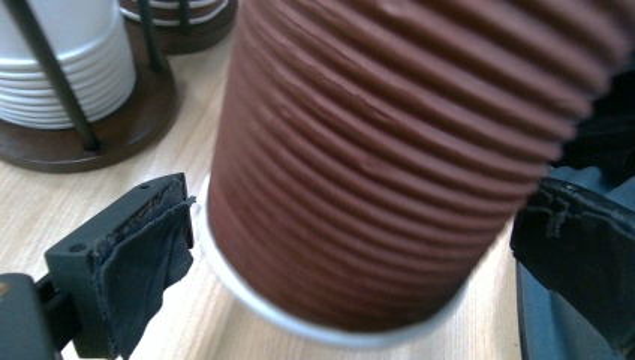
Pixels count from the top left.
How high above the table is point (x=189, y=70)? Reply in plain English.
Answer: Point (x=189, y=70) is 0.0 inches above the table.
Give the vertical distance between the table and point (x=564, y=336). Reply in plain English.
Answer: Relative to the table, the height of point (x=564, y=336) is 0.8 inches.
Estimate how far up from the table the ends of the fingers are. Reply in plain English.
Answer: The tool tip's height over the table is 3.3 inches.
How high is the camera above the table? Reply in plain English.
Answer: The lens's height over the table is 7.2 inches.
